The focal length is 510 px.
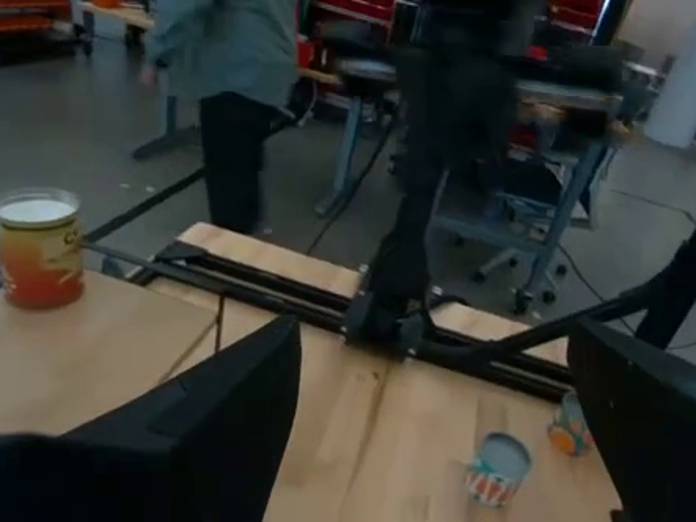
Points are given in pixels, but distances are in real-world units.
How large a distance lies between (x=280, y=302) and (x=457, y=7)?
61.1 centimetres

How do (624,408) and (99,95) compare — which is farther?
(99,95)

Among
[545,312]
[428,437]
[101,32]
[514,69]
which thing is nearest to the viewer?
[514,69]

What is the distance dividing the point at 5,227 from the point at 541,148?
237.6 cm

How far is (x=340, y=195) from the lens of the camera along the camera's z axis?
319.4cm

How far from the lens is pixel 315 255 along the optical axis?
2.669 meters

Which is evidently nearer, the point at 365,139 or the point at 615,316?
the point at 615,316

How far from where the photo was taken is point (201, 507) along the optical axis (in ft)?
0.214

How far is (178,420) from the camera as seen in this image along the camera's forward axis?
0.065 m

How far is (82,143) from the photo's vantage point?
10.910 feet

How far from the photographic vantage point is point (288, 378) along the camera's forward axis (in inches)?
3.82

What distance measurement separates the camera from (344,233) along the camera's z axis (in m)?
2.926

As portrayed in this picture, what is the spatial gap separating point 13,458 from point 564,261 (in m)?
3.300

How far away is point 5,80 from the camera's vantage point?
396.5 cm

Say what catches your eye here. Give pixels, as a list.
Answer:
- person [231,65]

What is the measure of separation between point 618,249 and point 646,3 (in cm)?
288.7

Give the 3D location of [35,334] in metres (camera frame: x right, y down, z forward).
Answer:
(-0.282, 0.066, 0.489)

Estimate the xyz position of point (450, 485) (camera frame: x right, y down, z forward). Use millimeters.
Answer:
(123, 270, 603)
